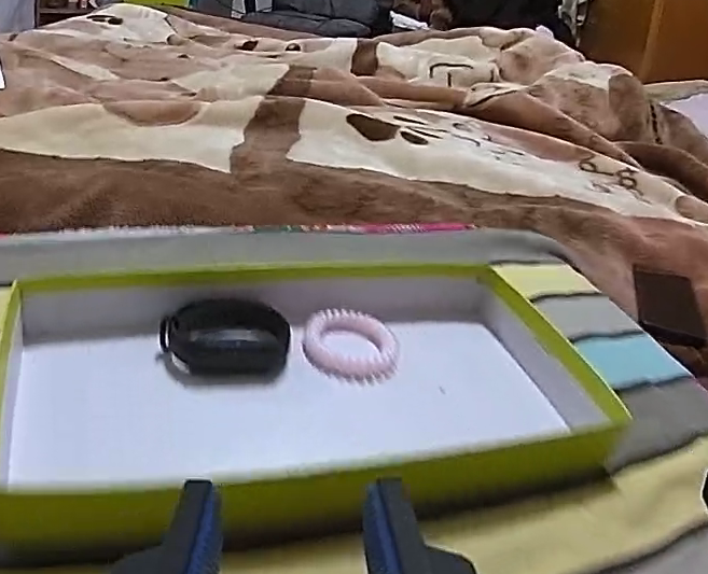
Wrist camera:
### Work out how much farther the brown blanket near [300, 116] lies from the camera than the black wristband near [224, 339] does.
About 62.0 centimetres further away.

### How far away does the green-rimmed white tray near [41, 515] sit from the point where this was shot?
Maybe 20.1 centimetres.

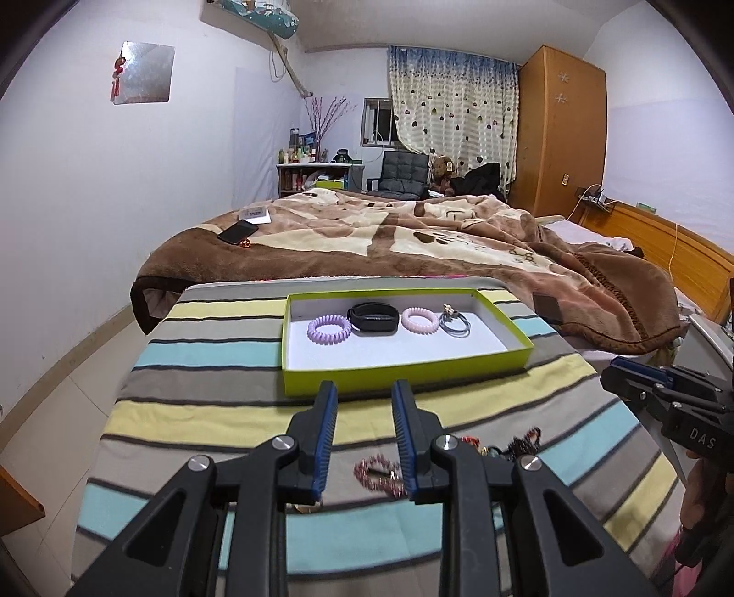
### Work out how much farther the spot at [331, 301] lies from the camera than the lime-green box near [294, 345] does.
About 5.3 centimetres further away.

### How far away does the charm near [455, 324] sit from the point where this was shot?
Maybe 37.5 centimetres.

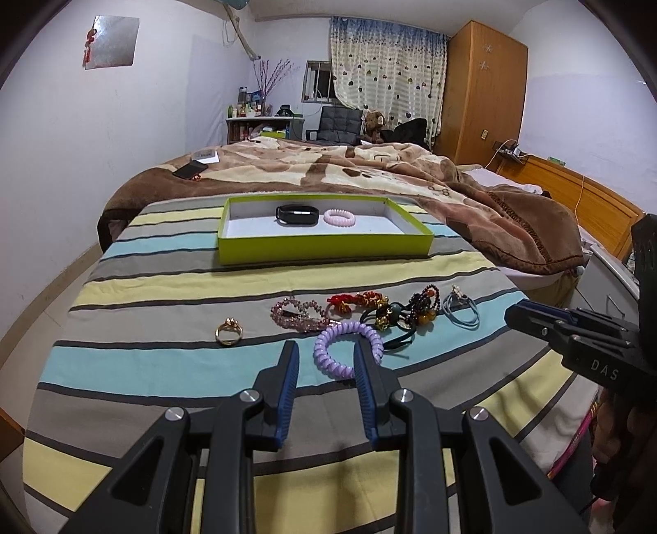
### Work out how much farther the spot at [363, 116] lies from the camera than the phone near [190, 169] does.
About 141.2 centimetres further away.

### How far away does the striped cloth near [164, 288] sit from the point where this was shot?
Maybe 22.4 centimetres.

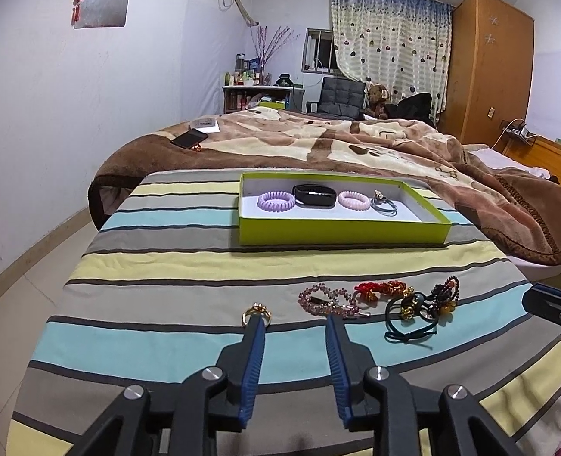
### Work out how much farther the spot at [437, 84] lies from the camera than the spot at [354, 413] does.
About 197.0 centimetres further away.

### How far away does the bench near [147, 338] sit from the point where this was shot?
Maybe 17.1 centimetres.

